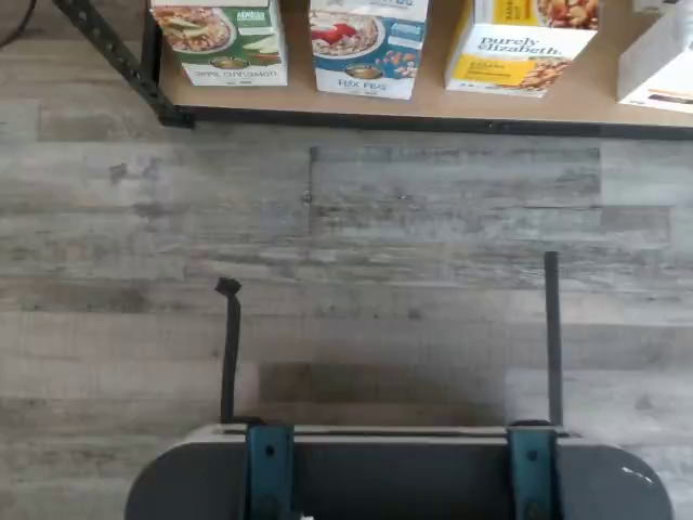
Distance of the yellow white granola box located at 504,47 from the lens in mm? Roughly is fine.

734 mm

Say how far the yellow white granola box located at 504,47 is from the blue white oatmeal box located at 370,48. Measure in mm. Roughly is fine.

149 mm

